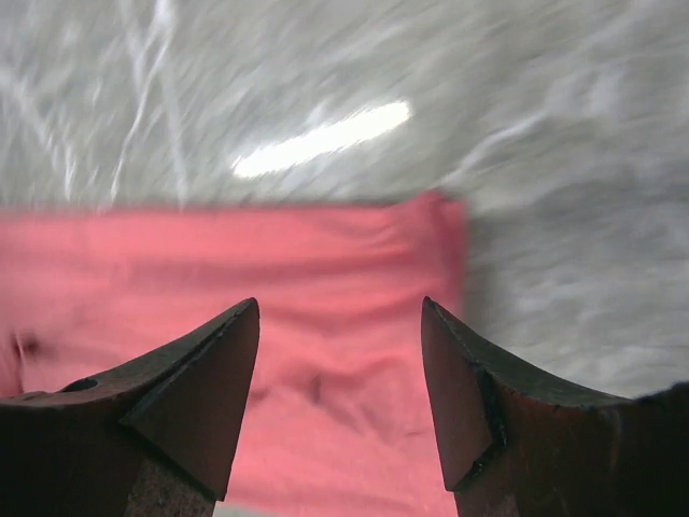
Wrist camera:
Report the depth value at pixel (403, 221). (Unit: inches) 8.1 in.
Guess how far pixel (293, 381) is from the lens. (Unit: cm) 26.8 cm.
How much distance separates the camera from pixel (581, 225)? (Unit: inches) 6.9 in.
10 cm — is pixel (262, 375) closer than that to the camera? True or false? False.
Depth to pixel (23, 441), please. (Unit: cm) 4.8 cm.
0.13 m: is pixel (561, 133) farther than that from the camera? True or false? True.
